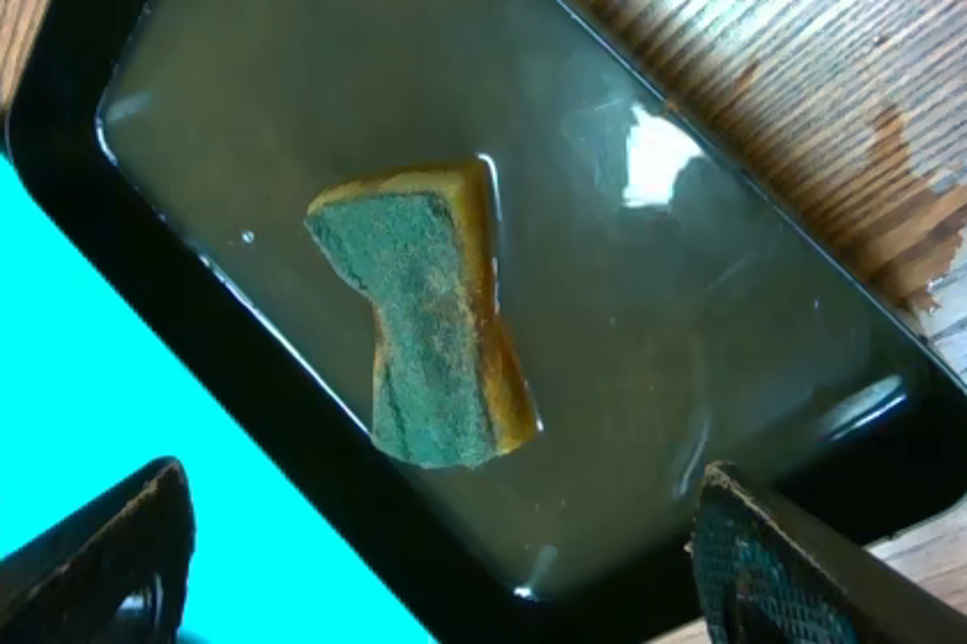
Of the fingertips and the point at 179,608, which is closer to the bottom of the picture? The point at 179,608
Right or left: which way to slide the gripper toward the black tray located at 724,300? Right
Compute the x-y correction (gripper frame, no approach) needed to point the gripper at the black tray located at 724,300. Right 7.9 centimetres and down 3.5 centimetres
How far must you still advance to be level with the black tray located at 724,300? 11.1 centimetres
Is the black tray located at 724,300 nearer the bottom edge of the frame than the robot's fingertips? No
